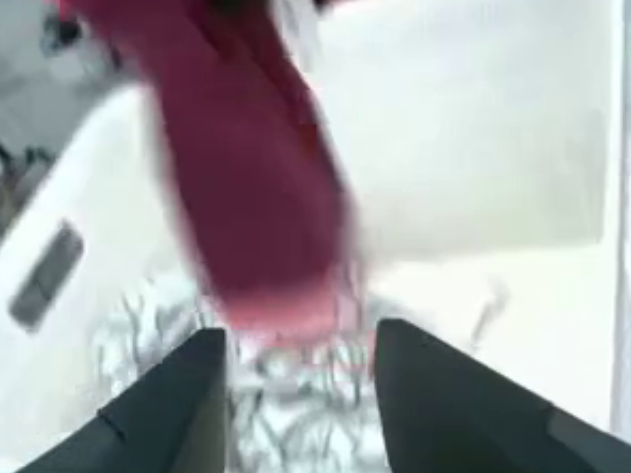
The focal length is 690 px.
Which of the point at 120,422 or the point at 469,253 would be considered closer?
the point at 120,422

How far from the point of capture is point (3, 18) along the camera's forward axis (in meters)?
3.756

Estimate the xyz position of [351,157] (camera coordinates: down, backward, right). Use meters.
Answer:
(-0.053, -0.475, 0.023)

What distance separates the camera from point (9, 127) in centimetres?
353.3

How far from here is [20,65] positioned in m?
3.832

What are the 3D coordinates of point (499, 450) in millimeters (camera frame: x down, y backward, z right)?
(21, -69, 18)

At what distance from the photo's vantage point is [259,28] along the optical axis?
0.682 feet

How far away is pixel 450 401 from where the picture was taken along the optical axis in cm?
8.1

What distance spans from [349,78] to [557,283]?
7.61 inches

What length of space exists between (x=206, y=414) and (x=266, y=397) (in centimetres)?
34.9

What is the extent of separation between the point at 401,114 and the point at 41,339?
0.275m

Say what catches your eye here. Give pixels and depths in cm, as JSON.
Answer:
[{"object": "bin", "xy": [510, 129], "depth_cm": 43.3}, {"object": "patterned garment", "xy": [274, 418], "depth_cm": 41.1}]

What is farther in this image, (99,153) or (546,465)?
(99,153)

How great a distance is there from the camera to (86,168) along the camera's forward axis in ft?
1.628

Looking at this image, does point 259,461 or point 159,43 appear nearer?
point 159,43

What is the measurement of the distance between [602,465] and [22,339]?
0.426m

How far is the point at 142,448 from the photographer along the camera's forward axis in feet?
0.214

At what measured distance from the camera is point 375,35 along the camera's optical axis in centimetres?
41.0
